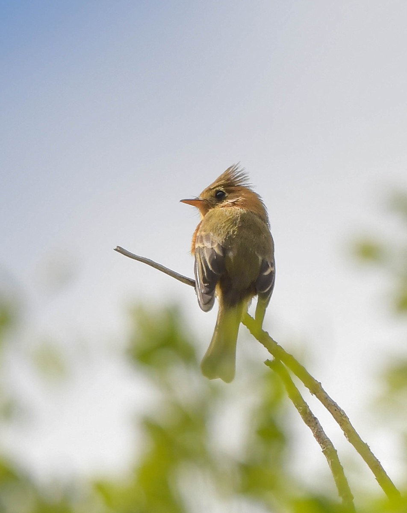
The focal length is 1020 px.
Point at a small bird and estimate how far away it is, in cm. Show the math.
Location: (231, 262)
Endpoints: (227, 382), (234, 165)
Span in pixels = sqrt((234 - 227)**2 + (382 - 165)**2) = 217 px
Physical span ~ 13.0 cm
Depth = focal length * physical span / span in pixels = 1020 * 13.0 / 217 = 61.1 cm
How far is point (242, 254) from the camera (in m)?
0.609
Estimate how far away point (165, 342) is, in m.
0.302
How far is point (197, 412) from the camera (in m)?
0.296
